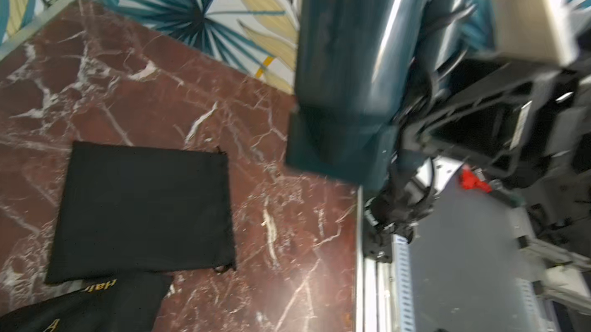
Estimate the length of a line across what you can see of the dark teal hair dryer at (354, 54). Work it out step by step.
Real size ≈ 6.1 cm
Edge pixels: (298, 43), (408, 65)
Size in the image = √((408 − 298)² + (65 − 43)²) = 112 px
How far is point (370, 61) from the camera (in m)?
0.14
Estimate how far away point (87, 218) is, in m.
0.41
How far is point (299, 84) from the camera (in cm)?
16.0
